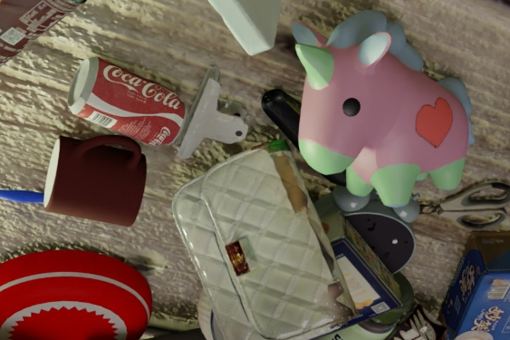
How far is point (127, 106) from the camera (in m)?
0.713
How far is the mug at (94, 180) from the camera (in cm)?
78.6
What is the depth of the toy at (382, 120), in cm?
74.2
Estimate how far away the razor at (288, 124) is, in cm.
80.3
